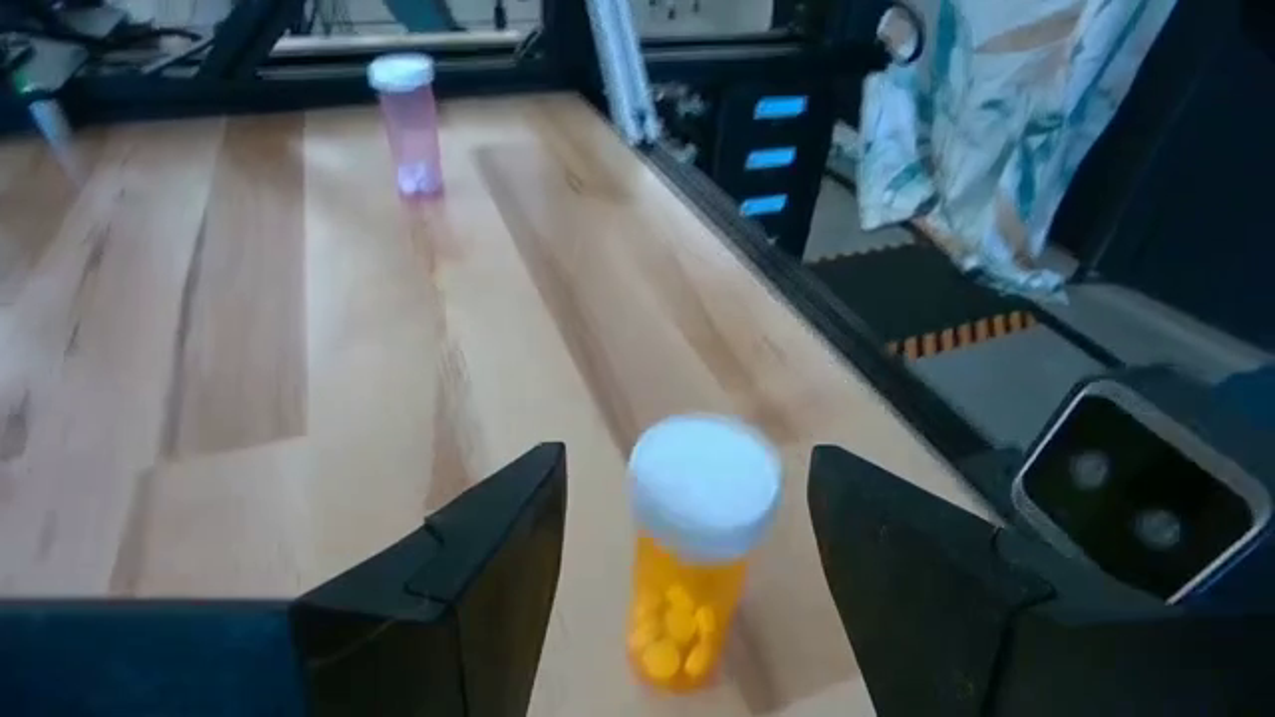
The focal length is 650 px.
With pixel rows counted downward from the top edge, which has the larger row number, the pink bottle at (x=401, y=72) or the orange medicine bottle at (x=706, y=471)?
Options: the pink bottle | the orange medicine bottle
Answer:
the orange medicine bottle
If a zoomed-in crop is centered on the pink bottle at (x=401, y=72) and I want it on the orange medicine bottle at (x=706, y=471) instead, which way do I slide the crop, right or left?
Options: right | left
Answer:
right
As the camera sees it, on which side, right or left, is the pink bottle at (x=401, y=72) free to be touched without a sideways swipe also catching the orange medicine bottle at (x=706, y=471)?
Options: right | left
Answer:
left
If the gripper always grabs whichever remaining object is closest to the camera, would it grab the pink bottle at (x=401, y=72) earlier than the orange medicine bottle at (x=706, y=471)?
Options: yes | no
Answer:
no
